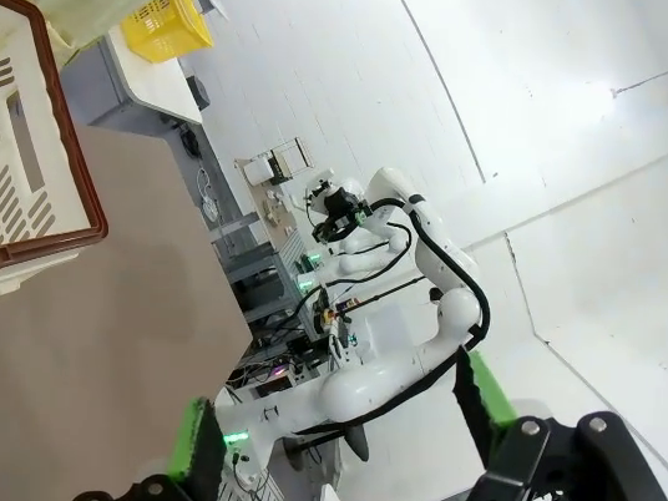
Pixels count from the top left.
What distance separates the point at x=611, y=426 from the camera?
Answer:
about 0.09 m
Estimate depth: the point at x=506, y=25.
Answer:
about 3.94 m
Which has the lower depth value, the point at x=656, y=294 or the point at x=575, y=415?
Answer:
the point at x=575, y=415
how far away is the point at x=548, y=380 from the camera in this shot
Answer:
about 3.93 m
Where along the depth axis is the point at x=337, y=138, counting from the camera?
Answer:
about 4.50 m
